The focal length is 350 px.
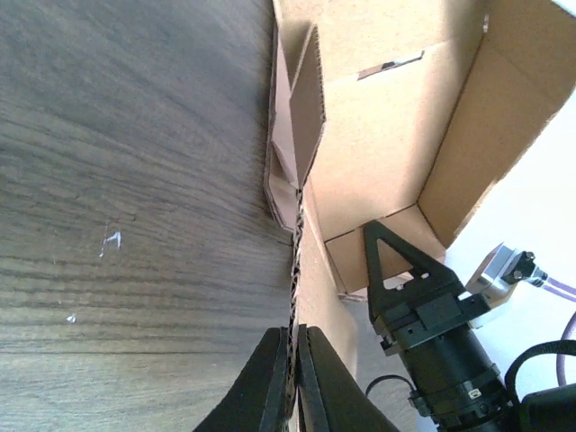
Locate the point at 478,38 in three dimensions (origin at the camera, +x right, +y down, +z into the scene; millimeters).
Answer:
(81, -79, 151)

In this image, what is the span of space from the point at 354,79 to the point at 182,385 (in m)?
0.274

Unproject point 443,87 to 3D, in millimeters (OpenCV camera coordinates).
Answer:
(76, -65, 174)

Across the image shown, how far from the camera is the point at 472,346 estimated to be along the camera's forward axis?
9.43 inches

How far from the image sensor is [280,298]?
409 millimetres

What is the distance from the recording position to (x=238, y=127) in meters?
0.396

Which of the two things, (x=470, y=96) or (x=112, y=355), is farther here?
(x=112, y=355)

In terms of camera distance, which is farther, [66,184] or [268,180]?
[268,180]

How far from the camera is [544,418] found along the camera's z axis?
195mm

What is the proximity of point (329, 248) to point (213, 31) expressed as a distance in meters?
0.275

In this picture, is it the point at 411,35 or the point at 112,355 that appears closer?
the point at 411,35

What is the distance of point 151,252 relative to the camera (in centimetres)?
29.1

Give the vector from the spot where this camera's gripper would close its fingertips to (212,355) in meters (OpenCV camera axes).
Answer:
(-0.073, 0.090, 0.228)

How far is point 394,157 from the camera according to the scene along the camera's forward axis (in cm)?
22.1

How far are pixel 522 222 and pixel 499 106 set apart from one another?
64.0 centimetres

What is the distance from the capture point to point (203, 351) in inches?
12.46

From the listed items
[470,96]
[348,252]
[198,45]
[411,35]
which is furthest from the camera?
[198,45]

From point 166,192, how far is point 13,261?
12.4 centimetres

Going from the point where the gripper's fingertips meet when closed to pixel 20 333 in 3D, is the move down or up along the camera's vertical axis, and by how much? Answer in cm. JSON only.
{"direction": "down", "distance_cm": 3.6}

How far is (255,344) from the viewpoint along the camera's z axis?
36.7cm

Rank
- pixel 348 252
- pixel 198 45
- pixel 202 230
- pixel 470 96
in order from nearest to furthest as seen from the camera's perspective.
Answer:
pixel 470 96 < pixel 348 252 < pixel 202 230 < pixel 198 45

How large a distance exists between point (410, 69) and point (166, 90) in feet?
0.808

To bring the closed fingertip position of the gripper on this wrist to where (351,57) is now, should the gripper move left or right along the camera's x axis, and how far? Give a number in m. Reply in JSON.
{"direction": "right", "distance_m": 0.023}

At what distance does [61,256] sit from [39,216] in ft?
0.098

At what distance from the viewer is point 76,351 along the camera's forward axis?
23.6cm

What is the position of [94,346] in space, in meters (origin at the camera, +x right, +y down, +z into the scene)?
(-0.139, 0.090, 0.246)

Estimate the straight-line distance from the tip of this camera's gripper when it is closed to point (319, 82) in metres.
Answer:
0.080
